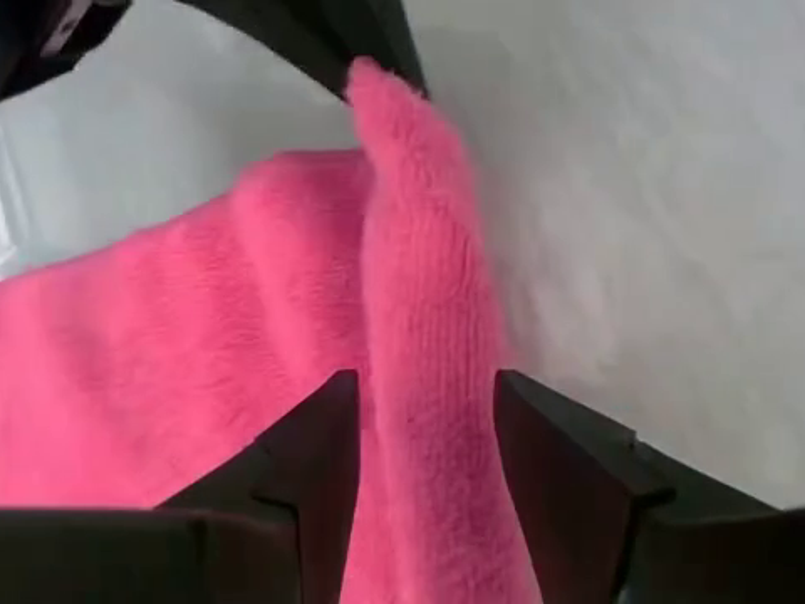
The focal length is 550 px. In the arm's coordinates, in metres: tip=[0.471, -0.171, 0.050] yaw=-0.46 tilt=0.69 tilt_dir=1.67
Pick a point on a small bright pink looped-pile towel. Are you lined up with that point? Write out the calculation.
Small bright pink looped-pile towel: at (148, 349)
Spot straight below the gripper: (455, 404)
Error right in the image ≈ -0.112 m
Error up in the image ≈ 0.021 m
Image right, in the arm's axes = (cos(yaw), sin(yaw)) = (cos(-0.46), sin(-0.46)) = (0.896, -0.444)
Image up, in the arm's axes = (-sin(yaw), cos(yaw)) = (0.444, 0.896)
Move = error right × image right + error up × image up = -0.112 × (0.896, -0.444) + 0.021 × (0.444, 0.896) = (-0.091, 0.069) m
Target = tip + move = (0.471, -0.171) + (-0.091, 0.069) = (0.380, -0.102) m
Length of the move = √((-0.091)² + 0.069²) = 0.114 m
Lined up (within 0.02 m)? 0.114 ≥ 0.02, so no
